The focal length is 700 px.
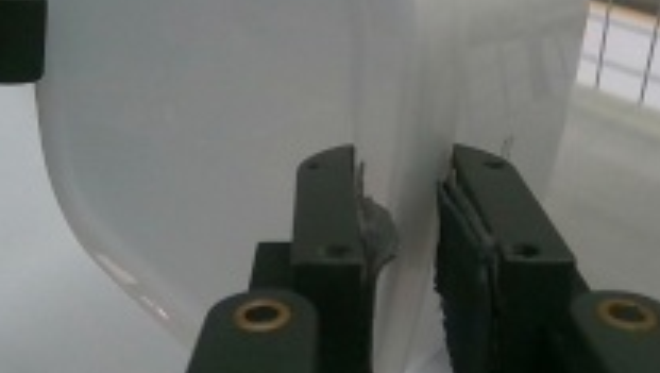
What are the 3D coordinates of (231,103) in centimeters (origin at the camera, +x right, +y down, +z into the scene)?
(-2.2, -1.8, 15.3)

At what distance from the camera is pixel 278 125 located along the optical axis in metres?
0.141

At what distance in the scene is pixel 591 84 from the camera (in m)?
0.410

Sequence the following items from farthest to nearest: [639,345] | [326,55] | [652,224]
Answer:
1. [652,224]
2. [326,55]
3. [639,345]

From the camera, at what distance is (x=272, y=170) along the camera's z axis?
0.149 metres

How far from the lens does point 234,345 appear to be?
2.60 inches

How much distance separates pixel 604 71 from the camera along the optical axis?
0.418 m

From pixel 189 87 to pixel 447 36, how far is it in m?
0.079

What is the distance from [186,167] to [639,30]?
37.4 centimetres

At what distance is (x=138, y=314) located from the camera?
0.340 metres

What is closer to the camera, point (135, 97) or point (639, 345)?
point (639, 345)

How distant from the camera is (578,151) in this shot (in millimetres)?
356

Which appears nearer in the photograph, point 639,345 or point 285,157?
point 639,345

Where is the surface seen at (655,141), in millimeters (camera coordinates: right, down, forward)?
(168, -23, 354)

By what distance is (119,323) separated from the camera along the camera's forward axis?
1.109ft

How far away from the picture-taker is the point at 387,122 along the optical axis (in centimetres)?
10.7

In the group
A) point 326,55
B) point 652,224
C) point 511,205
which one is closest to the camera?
point 511,205

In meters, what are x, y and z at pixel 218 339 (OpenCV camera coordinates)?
(-0.011, 0.015, 0.067)

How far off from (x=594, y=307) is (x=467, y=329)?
0.019 metres

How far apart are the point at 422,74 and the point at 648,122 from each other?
0.308 m

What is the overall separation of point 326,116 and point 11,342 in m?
0.279

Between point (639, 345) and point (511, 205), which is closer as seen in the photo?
point (639, 345)

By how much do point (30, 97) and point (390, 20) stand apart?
45.6 centimetres
